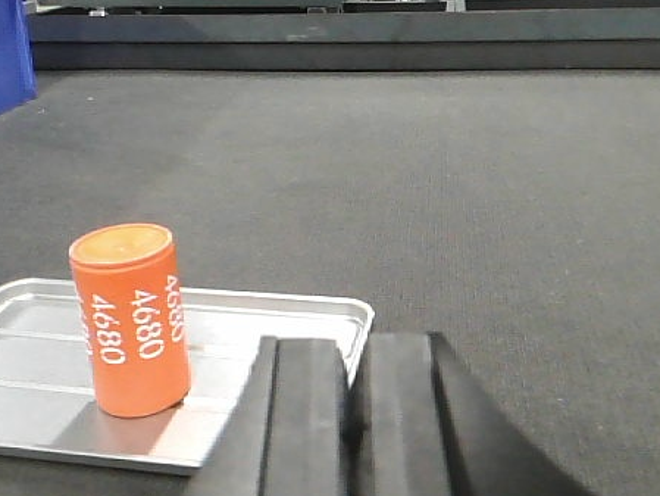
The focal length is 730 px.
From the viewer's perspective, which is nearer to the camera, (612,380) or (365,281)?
(612,380)

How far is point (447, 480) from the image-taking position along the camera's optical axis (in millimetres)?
82

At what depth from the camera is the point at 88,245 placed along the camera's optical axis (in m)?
0.339

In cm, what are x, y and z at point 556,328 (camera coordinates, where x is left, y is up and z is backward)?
(-12.4, -4.4, -40.2)

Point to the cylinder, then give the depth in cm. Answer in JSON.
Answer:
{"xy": [131, 320], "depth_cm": 32.8}

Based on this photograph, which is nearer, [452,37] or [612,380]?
[612,380]

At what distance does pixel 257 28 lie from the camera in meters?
1.005

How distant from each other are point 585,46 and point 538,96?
0.155 meters

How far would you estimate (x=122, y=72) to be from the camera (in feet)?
3.401

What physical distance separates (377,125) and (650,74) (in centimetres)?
39.2

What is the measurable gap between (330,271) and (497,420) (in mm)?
385

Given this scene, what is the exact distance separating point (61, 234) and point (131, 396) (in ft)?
0.800

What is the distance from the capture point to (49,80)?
1.005m

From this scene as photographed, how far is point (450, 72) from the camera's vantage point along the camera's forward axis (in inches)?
37.82

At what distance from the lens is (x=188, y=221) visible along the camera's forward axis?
1.844 feet

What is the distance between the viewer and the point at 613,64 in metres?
0.931

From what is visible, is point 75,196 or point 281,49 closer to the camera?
point 75,196

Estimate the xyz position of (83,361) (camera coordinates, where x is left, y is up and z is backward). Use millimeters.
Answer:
(131, -59, -396)
